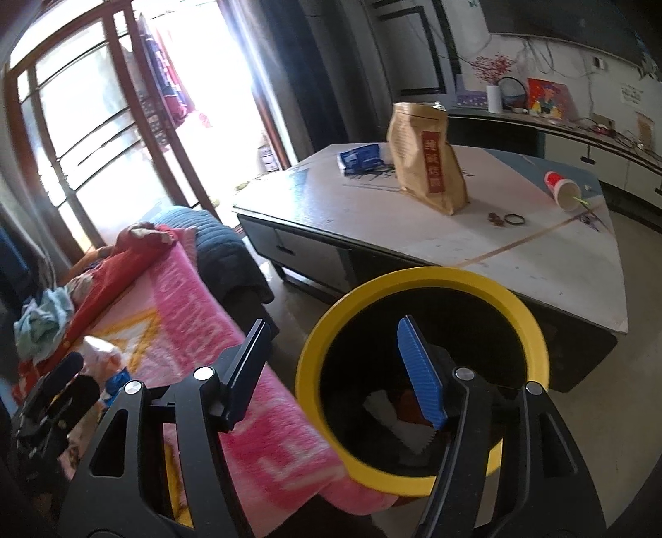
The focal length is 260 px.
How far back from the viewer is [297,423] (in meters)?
0.177

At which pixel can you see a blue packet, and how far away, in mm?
(360, 159), 860 mm

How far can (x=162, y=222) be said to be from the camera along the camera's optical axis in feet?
3.302

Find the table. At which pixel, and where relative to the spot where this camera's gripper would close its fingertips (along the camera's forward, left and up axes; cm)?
[537,256], offset (23.8, -39.0, 5.1)

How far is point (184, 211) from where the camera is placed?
1.079 m

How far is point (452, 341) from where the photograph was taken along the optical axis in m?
0.338

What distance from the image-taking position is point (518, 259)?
0.380m

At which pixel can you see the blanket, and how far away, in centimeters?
(186, 298), 34.5 centimeters

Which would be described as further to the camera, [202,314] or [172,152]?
[172,152]

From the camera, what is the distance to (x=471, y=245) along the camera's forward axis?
0.446m

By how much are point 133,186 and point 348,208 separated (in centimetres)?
147.7

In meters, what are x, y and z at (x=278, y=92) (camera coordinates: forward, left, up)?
(1.397, 0.352, 1.143)

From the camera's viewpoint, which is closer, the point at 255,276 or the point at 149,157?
the point at 255,276

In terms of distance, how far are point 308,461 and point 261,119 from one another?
2.071 m

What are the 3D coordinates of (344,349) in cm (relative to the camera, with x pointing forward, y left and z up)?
(31.5, -1.8, -11.0)

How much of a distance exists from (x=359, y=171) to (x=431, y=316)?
0.672m

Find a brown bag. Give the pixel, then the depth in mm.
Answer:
(426, 166), 499 mm

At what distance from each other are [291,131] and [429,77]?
1.253m

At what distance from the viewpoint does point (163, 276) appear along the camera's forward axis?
16.87 inches

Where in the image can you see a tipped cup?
[562, 190]

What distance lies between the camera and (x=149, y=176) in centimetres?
129.6

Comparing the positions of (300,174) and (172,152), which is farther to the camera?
(172,152)
